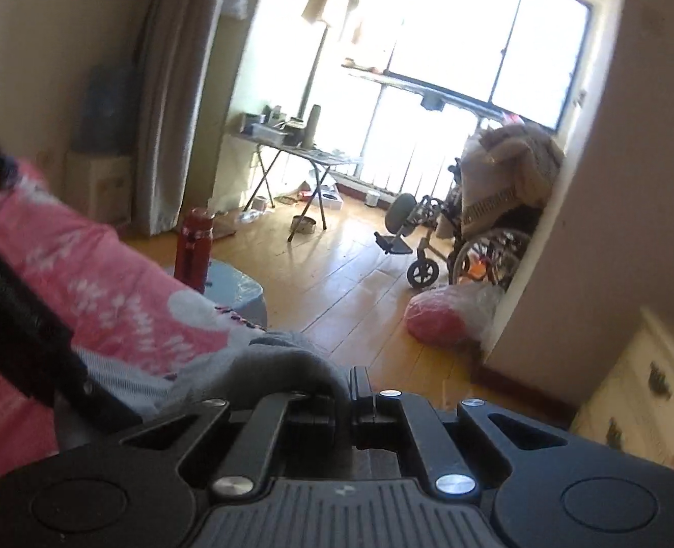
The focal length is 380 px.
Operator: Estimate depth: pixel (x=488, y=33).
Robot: 226.7 cm
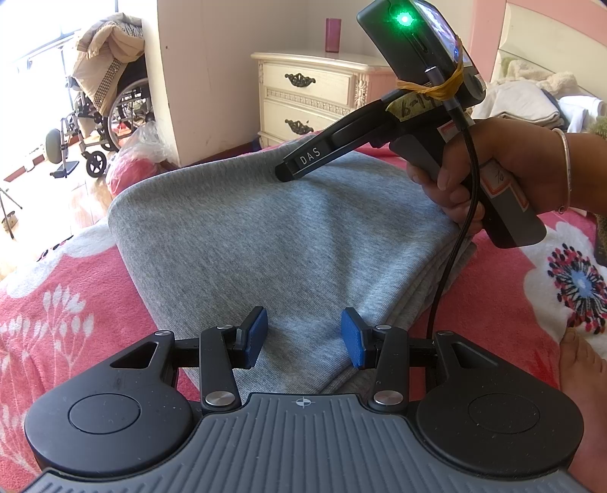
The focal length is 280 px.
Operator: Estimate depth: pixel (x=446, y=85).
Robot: 10.5 cm
